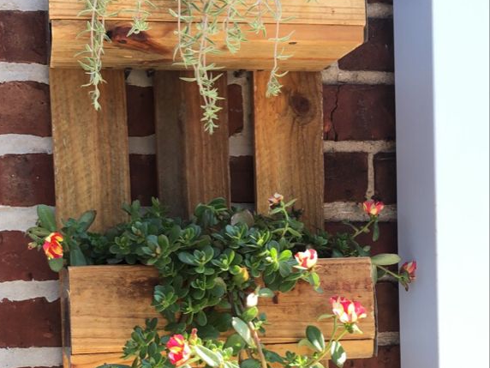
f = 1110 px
The wooden planter box located at (158,43) sits 1.20 meters from the camera.
